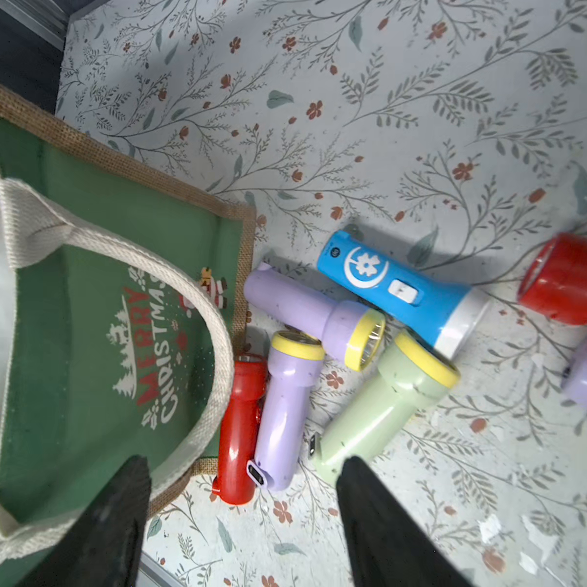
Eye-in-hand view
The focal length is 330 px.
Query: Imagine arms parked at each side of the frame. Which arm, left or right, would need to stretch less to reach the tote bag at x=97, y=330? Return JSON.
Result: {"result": "left"}
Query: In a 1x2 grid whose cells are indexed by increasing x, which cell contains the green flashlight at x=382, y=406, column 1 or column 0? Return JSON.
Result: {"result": "column 1"}
